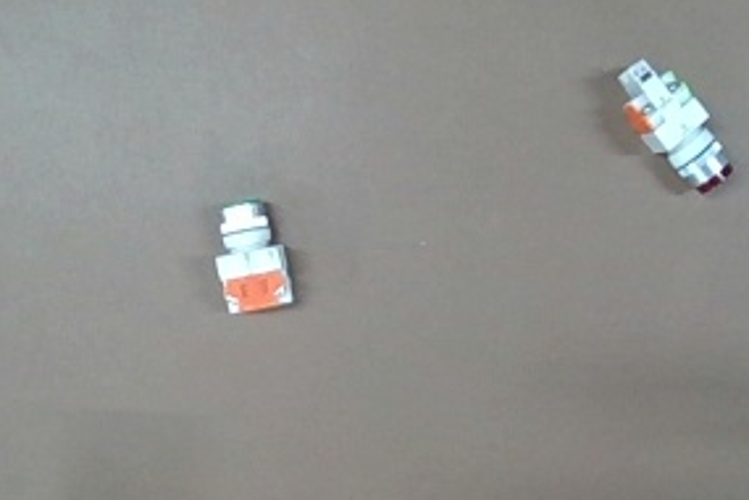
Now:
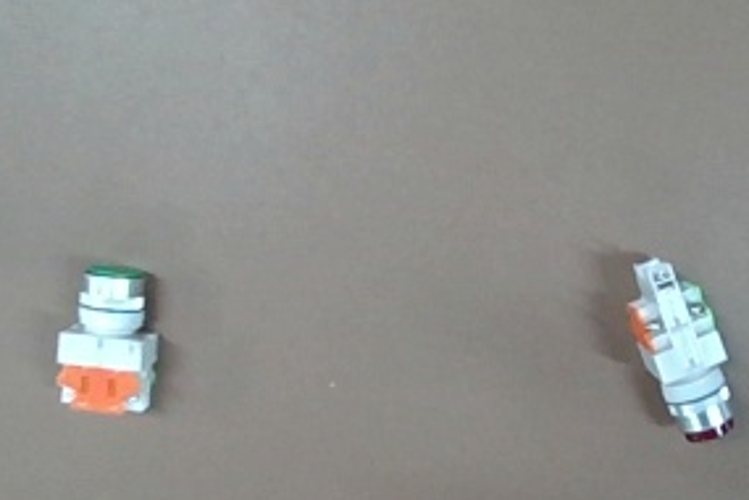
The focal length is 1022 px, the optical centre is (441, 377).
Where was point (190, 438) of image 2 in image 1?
[330, 317]
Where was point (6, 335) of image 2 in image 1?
[173, 283]
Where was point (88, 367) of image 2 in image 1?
[243, 277]
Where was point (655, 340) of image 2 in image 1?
[651, 120]
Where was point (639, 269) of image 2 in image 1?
[623, 77]
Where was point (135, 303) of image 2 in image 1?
[261, 221]
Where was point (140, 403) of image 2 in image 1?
[288, 296]
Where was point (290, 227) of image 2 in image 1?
[356, 133]
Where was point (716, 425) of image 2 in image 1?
[717, 171]
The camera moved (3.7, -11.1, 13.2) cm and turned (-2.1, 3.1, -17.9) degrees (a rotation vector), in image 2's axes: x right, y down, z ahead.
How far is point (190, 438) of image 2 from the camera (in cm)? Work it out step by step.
In image 1: (330, 317)
Lens distortion: small
Corrected for the turn = (330, 317) rotated by (2.1, -3.1, 17.9) degrees = (304, 239)
Parallax in y = 239 - 438 = -199 px
Pixels from centre = 239 - 377 = -138 px
Depth = (focal length * move down - pixels from centre * move ahead) / parallax = (1022 * (-11.1) - (-138) * 13.2) / (-199) = (-11344.2 - (-1821.6)) / (-199) = -9522.6 / (-199) = 47.9 cm
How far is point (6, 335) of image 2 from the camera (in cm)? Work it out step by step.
In image 1: (173, 283)
Lens distortion: small
Corrected for the turn = (173, 283) rotated by (2.1, -3.1, 17.9) degrees = (161, 156)
Parallax in y = 156 - 335 = -179 px
Pixels from centre = 156 - 377 = -221 px
Depth = (focal length * move down - pixels from centre * move ahead) / parallax = (1022 * (-11.1) - (-221) * 13.2) / (-179) = (-11344.2 - (-2917.2)) / (-179) = -8427 / (-179) = 47.1 cm
